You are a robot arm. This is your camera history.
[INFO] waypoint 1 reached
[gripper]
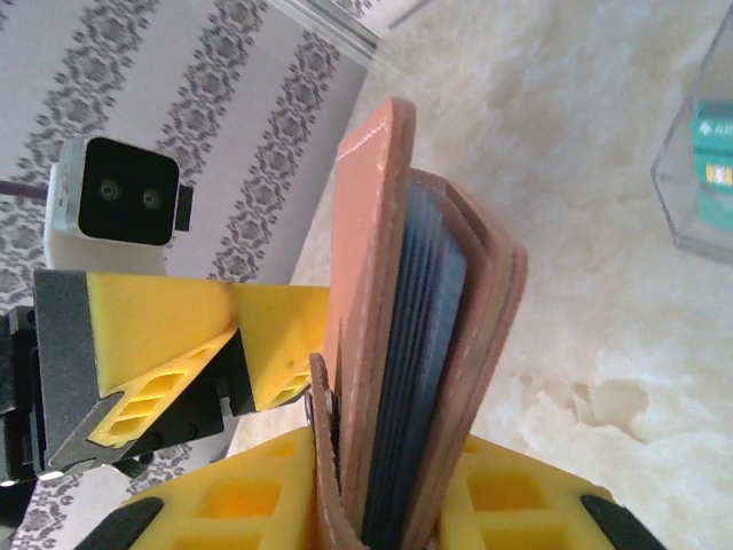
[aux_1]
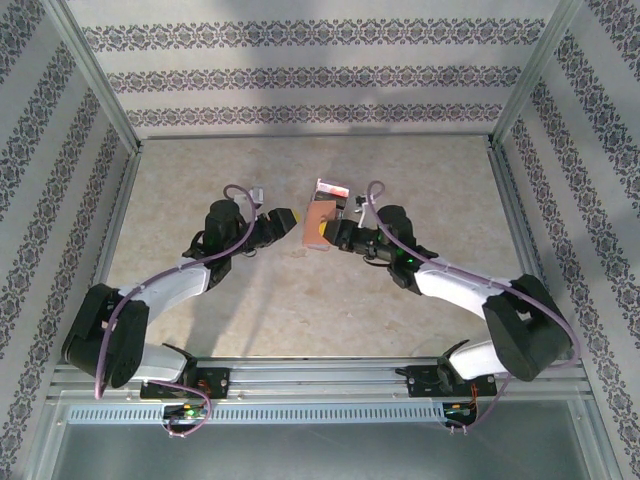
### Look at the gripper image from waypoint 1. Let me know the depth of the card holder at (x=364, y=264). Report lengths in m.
0.056

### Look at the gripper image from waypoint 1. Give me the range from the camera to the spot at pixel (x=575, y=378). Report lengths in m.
0.247

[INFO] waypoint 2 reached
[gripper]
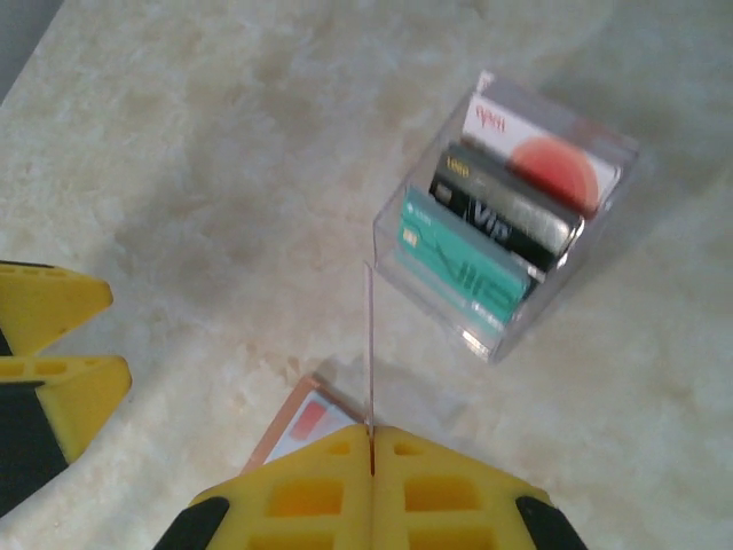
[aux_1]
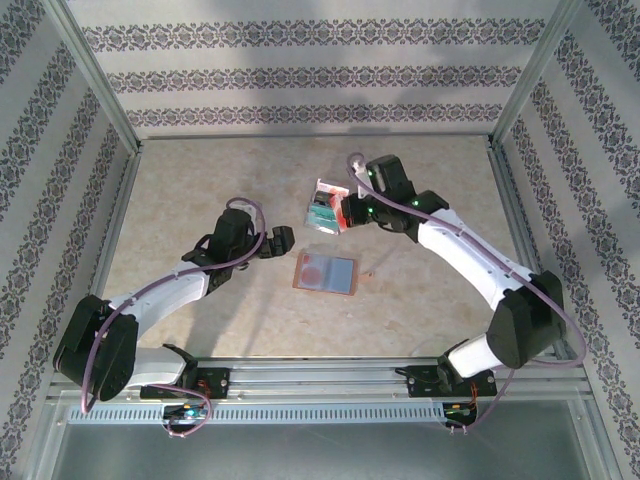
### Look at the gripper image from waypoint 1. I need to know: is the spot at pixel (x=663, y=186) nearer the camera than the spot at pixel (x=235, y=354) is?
nope

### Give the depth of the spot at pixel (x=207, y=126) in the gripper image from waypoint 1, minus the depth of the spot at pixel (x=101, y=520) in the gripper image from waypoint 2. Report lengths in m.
0.334

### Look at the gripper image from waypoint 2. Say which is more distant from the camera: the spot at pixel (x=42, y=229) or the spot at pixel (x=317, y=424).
spot at pixel (x=42, y=229)

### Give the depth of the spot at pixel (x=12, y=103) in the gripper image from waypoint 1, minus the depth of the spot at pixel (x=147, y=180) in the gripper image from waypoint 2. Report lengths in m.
0.139

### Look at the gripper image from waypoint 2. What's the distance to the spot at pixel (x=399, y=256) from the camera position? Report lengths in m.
0.299

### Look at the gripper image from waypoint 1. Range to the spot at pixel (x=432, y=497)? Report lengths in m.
0.060

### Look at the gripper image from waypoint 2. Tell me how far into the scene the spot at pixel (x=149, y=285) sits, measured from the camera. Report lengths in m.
0.380

